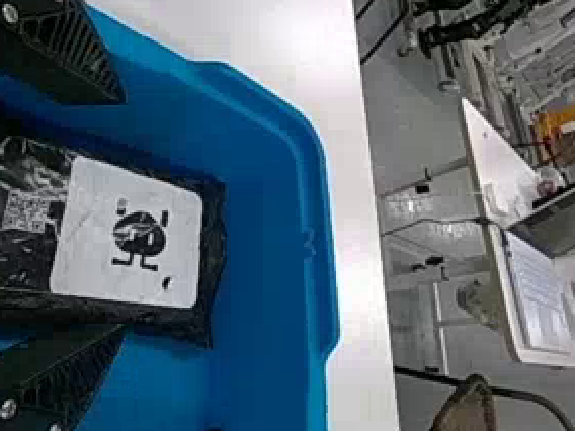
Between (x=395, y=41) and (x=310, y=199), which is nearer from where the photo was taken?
(x=310, y=199)

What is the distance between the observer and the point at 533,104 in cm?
486.6

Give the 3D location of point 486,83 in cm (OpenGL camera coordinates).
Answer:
(189.3, 125.5, -418.3)

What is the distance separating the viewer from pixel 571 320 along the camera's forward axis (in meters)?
1.161

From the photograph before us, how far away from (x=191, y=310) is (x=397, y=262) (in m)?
1.989

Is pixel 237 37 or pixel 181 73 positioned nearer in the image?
pixel 181 73

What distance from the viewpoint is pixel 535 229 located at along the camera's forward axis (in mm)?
981

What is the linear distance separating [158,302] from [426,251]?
233.3 cm

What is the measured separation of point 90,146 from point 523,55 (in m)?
5.331

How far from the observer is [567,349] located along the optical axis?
109.7 cm

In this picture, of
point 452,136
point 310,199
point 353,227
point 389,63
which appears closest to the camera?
point 310,199

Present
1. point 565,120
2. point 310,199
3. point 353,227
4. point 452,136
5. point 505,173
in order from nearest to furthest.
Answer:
point 310,199
point 353,227
point 505,173
point 452,136
point 565,120

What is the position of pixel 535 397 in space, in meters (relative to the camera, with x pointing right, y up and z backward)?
(0.733, -0.540, -1.315)

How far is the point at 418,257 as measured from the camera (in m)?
2.286

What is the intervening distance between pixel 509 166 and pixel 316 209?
112.9cm

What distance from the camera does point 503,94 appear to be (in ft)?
14.716

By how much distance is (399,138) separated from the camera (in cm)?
250.4

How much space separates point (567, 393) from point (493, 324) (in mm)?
3651

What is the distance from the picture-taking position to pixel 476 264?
39.06 inches

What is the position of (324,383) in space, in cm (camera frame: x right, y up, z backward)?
(1.7, -7.7, -20.3)

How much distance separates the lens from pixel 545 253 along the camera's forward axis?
114.1cm

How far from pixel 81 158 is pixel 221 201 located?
0.291 ft

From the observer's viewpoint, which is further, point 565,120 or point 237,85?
point 565,120
